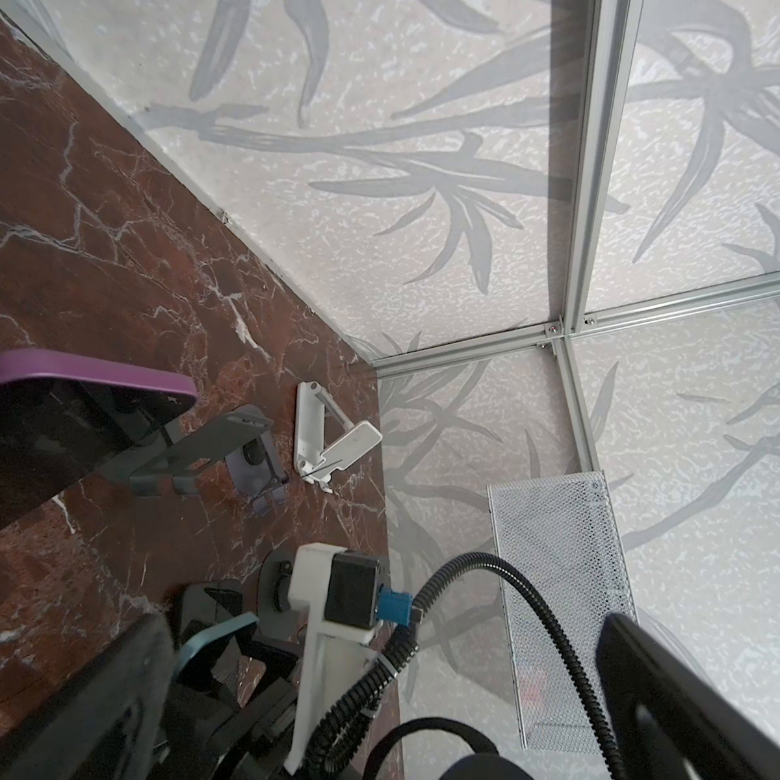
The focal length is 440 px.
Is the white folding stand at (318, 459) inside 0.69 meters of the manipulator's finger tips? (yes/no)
Yes
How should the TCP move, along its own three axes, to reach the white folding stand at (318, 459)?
0.072 meters left, 0.213 meters down, 0.366 meters forward
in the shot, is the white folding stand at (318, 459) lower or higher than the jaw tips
Higher
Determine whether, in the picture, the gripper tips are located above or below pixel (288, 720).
Above
